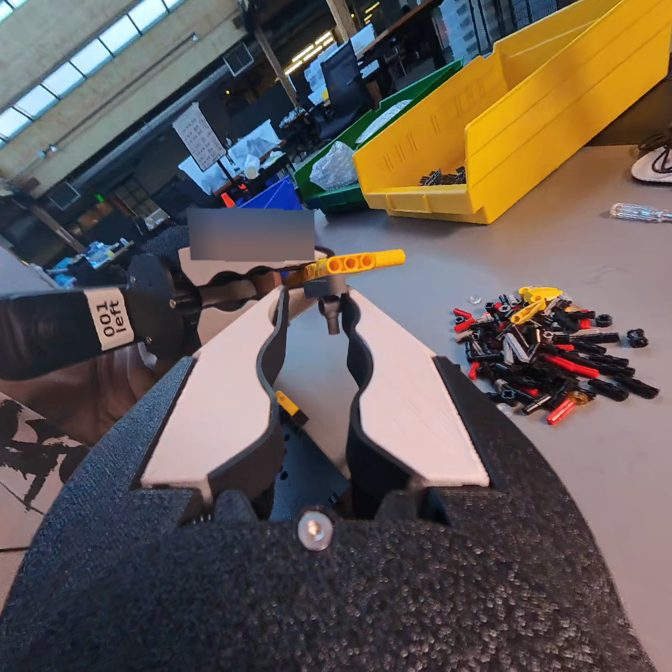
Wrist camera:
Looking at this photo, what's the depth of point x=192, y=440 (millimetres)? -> 69 mm.
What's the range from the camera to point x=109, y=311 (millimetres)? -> 208 mm.
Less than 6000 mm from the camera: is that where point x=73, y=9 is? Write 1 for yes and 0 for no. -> 1
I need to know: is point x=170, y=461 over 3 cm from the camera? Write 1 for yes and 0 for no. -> 1
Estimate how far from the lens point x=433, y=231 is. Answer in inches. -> 15.2 in.
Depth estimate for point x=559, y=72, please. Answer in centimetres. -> 28.6 cm.
